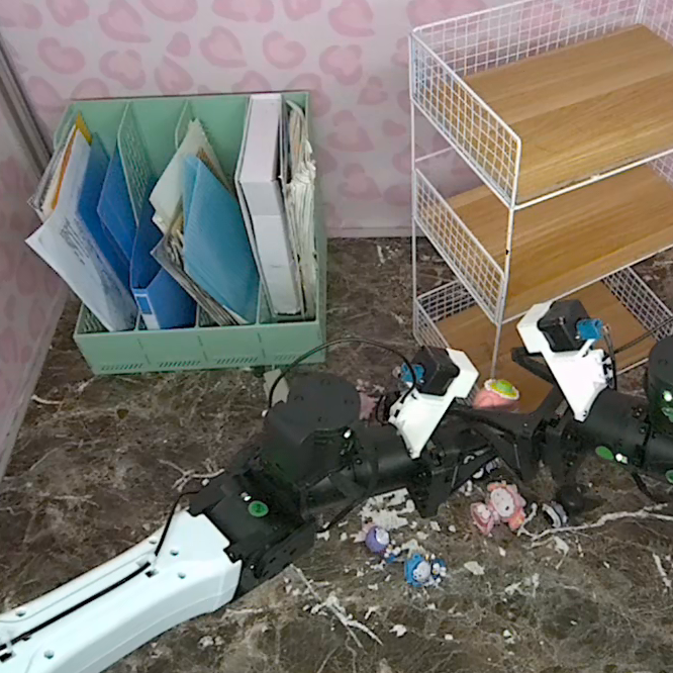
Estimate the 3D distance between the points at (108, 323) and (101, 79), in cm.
34.5
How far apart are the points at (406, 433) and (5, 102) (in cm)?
77.3
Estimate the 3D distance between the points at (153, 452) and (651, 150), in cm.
71.2
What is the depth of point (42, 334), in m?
1.17
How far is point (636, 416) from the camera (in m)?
0.59
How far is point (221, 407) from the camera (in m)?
1.03
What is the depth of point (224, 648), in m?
0.83
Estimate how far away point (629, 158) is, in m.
0.72
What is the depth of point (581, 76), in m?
0.81
